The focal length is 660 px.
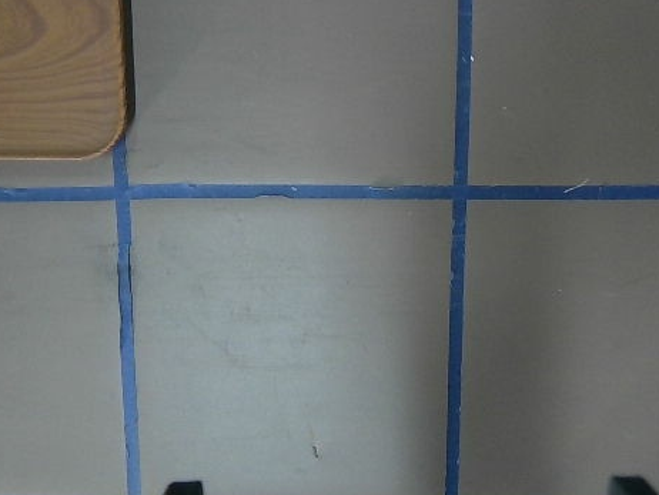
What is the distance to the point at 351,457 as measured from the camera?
49.5 cm

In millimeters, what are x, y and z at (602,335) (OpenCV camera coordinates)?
(199, 65, 475)

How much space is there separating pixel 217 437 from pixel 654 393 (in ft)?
1.071

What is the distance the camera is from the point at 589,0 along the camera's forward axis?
0.446 meters

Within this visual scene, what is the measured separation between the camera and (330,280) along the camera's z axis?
479 mm

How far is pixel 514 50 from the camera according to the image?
45.3 centimetres

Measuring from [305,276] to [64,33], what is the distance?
23.7 cm

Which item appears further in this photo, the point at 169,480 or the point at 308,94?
the point at 169,480

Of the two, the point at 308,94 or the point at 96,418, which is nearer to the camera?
the point at 308,94

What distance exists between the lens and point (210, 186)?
47.5 cm

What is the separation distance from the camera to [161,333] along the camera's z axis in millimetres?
491

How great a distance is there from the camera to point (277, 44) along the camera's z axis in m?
0.460

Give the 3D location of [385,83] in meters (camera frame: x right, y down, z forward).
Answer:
(0.039, -0.114, 0.460)

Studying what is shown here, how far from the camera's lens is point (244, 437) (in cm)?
49.8

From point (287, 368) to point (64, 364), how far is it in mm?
166

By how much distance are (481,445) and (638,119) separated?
0.262 m

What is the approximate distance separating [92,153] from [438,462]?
337 millimetres

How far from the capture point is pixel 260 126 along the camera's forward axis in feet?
1.535

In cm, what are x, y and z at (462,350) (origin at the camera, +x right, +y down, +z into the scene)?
(9.8, 7.5, 48.1)

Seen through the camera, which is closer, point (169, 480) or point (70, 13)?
point (70, 13)

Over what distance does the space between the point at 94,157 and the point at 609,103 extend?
360mm
